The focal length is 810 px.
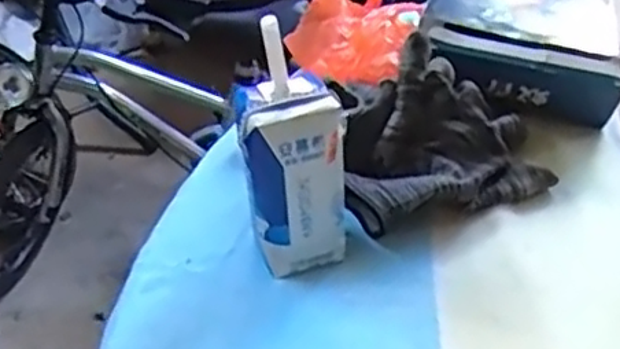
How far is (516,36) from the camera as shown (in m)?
0.584

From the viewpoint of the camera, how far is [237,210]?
501 millimetres

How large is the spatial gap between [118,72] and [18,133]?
0.798ft

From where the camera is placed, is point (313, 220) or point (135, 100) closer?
point (313, 220)

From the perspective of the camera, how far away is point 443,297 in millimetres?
437

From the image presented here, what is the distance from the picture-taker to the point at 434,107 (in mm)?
504

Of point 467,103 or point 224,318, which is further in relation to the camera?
point 467,103

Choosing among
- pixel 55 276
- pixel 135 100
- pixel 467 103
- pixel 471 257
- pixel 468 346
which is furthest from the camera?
pixel 55 276

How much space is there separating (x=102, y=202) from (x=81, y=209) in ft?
0.172

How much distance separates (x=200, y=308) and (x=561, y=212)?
0.226m

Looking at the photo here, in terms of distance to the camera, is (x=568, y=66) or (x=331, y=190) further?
(x=568, y=66)

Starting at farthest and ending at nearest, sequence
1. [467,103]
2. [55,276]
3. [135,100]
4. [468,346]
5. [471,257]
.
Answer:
1. [55,276]
2. [135,100]
3. [467,103]
4. [471,257]
5. [468,346]

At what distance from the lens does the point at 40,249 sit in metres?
1.886

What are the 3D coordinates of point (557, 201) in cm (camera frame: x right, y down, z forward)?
(15.4, 1.7, 50.8)

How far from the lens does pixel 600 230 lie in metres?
0.484

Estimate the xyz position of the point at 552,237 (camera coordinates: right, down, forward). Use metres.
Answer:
(0.141, 0.036, 0.478)

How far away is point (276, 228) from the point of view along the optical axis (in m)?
0.440

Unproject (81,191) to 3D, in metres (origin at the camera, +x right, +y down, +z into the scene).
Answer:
(-0.569, 0.043, 2.009)

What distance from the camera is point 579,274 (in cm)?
45.1

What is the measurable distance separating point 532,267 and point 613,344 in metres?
0.063

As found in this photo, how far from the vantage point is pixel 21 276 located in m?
1.854

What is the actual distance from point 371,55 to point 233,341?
0.257 meters

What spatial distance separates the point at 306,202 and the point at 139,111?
1303 mm
